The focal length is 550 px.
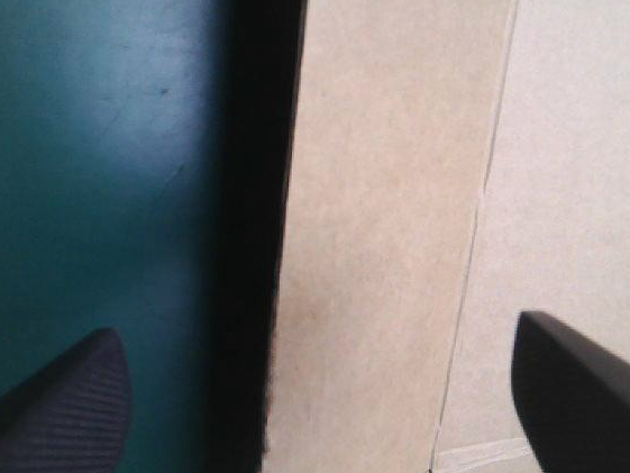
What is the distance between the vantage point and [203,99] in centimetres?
15.0

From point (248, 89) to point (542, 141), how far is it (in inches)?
4.48

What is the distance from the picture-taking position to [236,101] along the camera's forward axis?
0.15m

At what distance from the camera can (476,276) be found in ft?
0.69

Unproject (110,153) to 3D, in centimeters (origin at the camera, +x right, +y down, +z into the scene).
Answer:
(-5.3, -2.2, 14.5)

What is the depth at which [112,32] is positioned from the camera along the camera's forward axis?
13.7cm

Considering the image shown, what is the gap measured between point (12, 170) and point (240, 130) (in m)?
0.06

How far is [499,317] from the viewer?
220 millimetres

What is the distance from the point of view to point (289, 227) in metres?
0.14

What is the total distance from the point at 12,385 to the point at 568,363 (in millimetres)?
136

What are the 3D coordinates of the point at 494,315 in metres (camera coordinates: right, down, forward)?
(0.070, 0.031, 0.219)

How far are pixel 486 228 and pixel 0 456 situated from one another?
169 mm

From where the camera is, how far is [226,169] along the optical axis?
0.519 ft

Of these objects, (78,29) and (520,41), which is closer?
(78,29)

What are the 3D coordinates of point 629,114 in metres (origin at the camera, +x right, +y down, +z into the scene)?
(0.124, -0.048, 0.220)

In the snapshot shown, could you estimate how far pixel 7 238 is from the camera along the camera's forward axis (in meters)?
0.14

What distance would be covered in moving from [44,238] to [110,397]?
0.05 meters

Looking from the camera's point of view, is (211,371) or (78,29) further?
(211,371)

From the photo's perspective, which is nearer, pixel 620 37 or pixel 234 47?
pixel 234 47

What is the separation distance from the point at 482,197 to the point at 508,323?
5.6 cm

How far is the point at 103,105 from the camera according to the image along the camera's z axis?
5.54 inches
